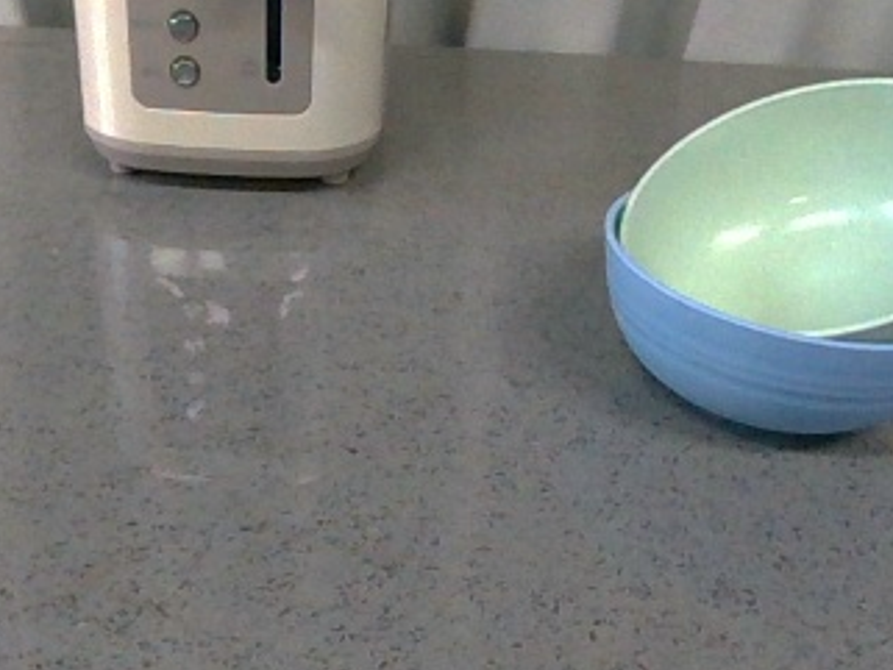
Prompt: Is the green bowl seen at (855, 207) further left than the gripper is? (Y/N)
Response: N.

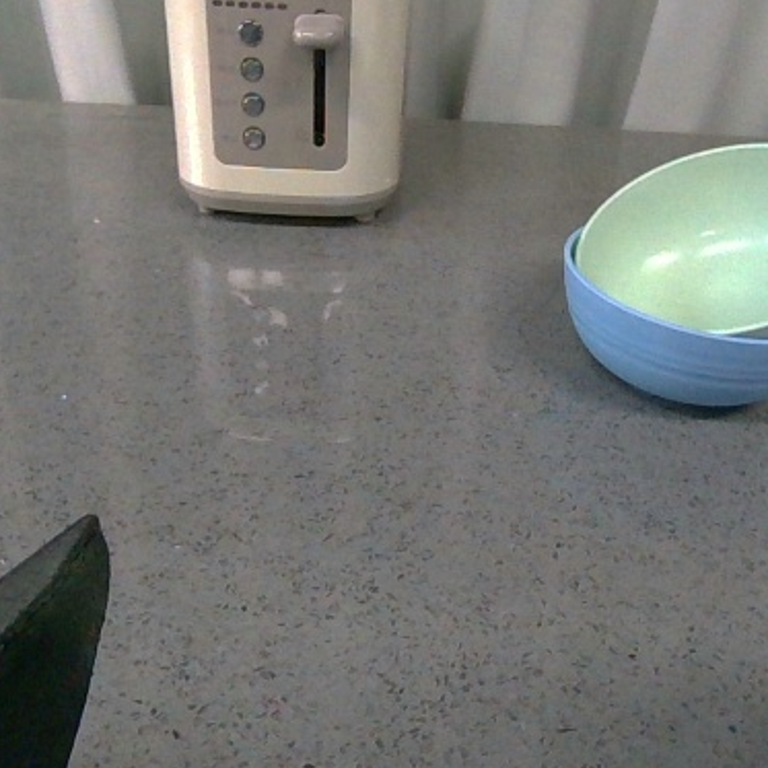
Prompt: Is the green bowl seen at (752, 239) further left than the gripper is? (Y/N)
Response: N.

